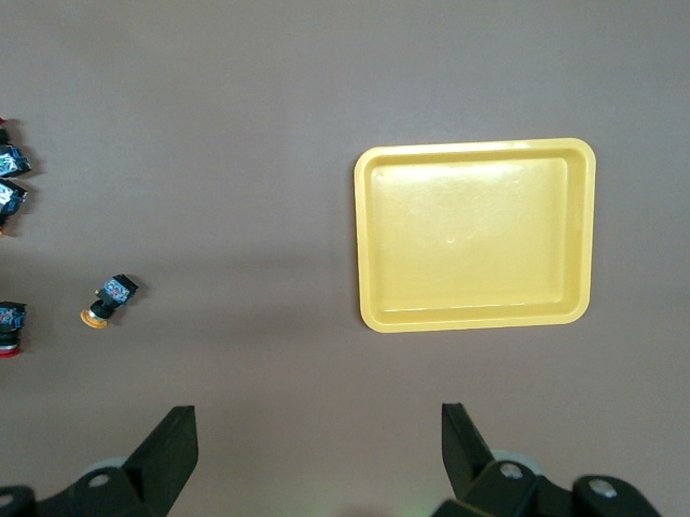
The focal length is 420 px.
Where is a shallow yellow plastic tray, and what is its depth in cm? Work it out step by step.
Position in the image: (475, 231)
Endpoints: (358, 240), (592, 230)
Size in pixels = √((592 - 358)² + (240 - 230)²) = 234 px
True size ≈ 33.1 cm
Distance from the camera = focal length · true size / size in pixels = 420 · 33.1 / 234 = 59.4 cm
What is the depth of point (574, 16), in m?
0.56
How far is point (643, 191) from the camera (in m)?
0.60
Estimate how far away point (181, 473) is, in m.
0.13
